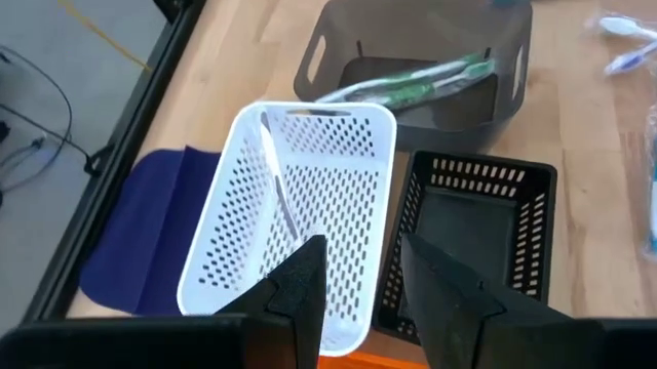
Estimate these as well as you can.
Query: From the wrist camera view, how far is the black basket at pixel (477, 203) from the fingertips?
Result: Approx. 234mm.
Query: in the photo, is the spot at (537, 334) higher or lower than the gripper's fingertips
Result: Lower.
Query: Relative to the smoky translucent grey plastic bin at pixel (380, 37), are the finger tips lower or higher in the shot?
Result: Lower.
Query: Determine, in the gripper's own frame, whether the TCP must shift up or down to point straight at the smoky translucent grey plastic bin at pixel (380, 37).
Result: Up.
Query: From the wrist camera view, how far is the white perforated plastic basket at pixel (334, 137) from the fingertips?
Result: Approx. 227mm.
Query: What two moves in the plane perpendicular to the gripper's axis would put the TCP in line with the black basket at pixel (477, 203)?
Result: Right 125mm, down 63mm.
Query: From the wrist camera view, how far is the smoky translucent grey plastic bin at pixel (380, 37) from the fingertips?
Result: Approx. 331mm.
